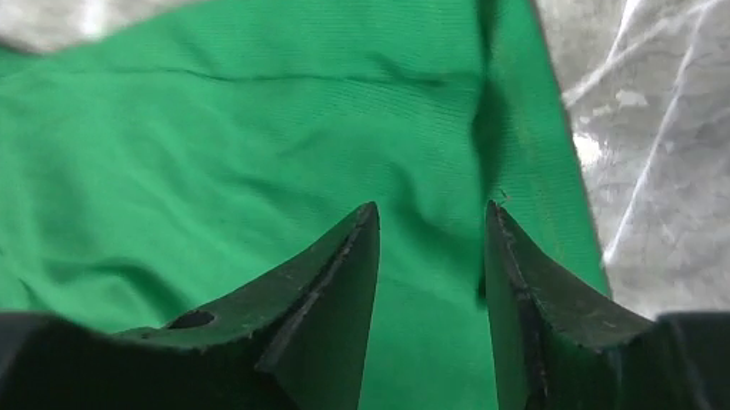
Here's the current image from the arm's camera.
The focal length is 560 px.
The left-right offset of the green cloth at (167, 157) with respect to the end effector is 131 millimetres left.
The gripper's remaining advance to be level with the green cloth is 86 millimetres.
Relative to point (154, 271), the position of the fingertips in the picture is higher.
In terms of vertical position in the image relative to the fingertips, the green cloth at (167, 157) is further up.
